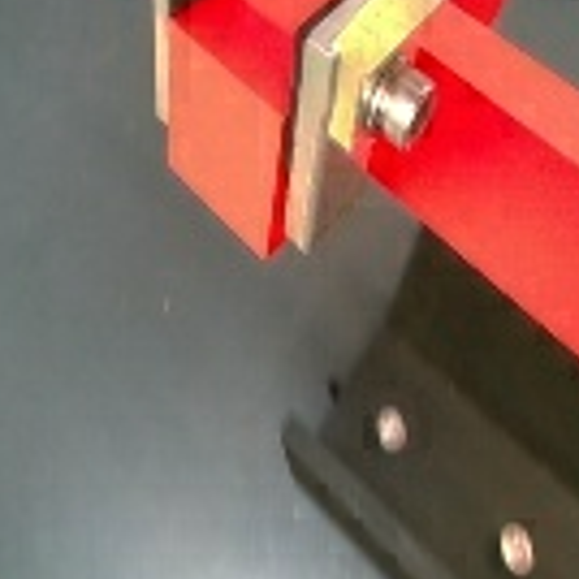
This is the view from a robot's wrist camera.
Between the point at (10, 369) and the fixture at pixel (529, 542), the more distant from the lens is the point at (10, 369).
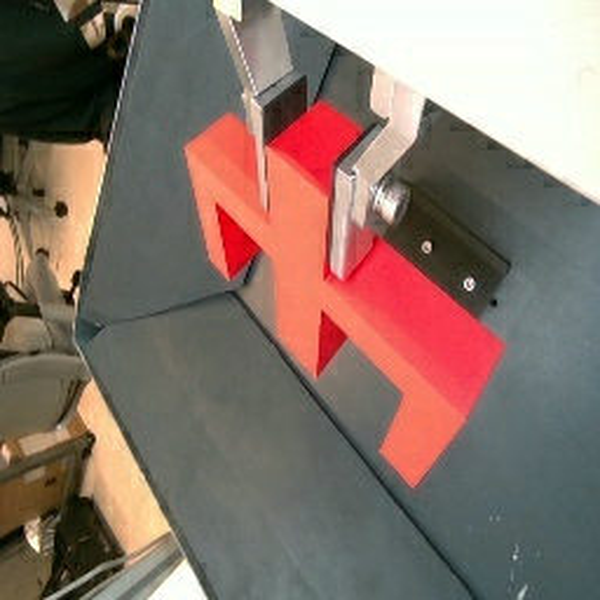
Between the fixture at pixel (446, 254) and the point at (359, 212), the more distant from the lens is the fixture at pixel (446, 254).
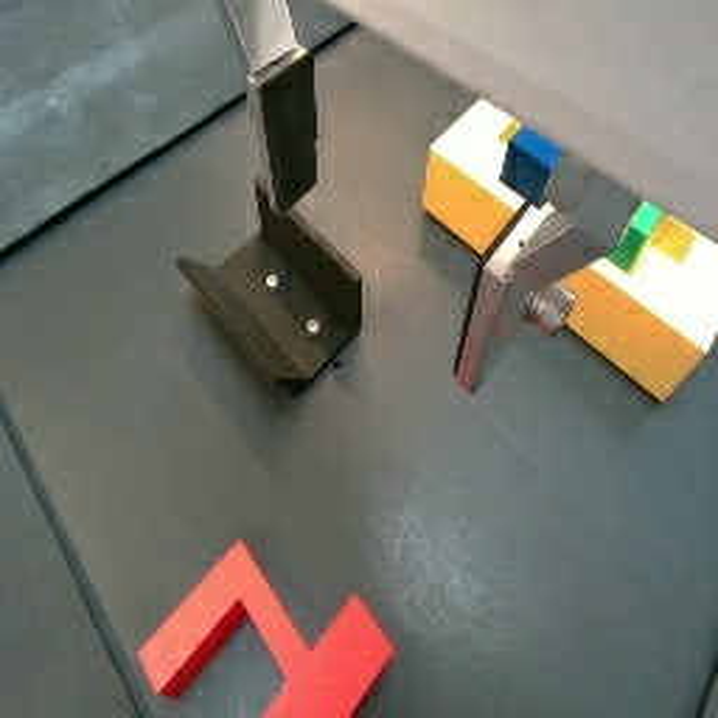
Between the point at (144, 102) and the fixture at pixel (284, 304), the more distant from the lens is the point at (144, 102).
